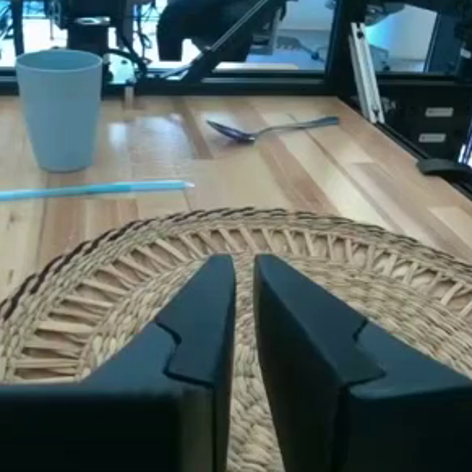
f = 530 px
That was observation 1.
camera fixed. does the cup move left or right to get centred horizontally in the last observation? right
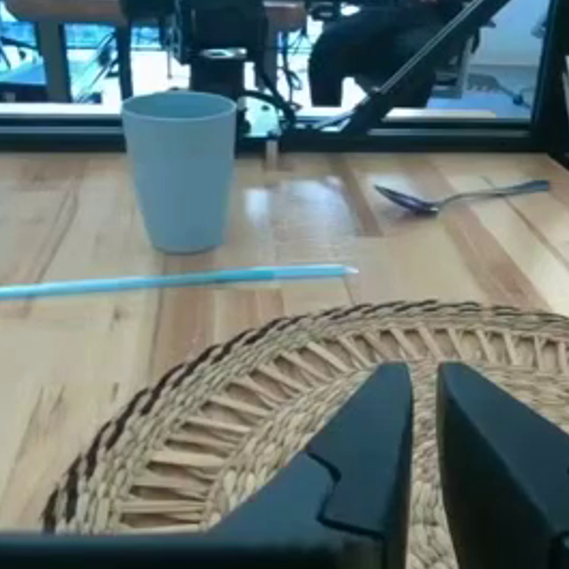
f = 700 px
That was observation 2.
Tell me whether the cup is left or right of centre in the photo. left
